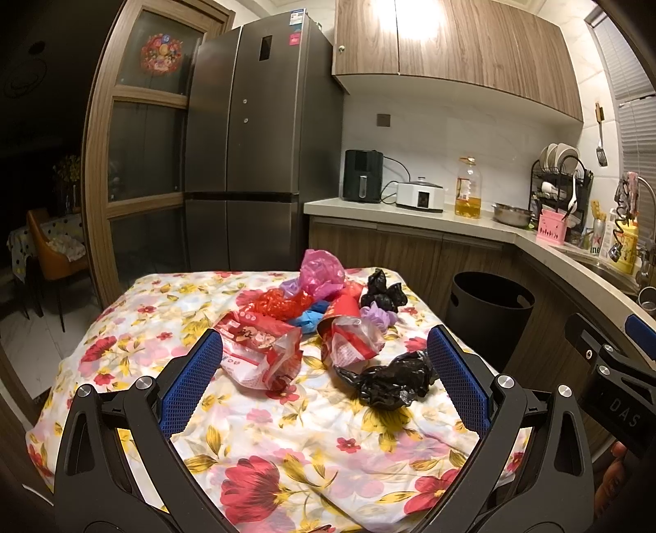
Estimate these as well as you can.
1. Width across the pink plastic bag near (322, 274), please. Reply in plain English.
The width across the pink plastic bag near (322, 274) works out to 0.086 m.
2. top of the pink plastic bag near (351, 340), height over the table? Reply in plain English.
Measured up from the table, the highest point of the pink plastic bag near (351, 340) is at 0.082 m.
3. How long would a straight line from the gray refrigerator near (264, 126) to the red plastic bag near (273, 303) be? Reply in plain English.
The straight-line distance between the gray refrigerator near (264, 126) and the red plastic bag near (273, 303) is 0.876 m.
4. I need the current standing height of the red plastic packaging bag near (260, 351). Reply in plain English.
The red plastic packaging bag near (260, 351) stands 0.084 m high.
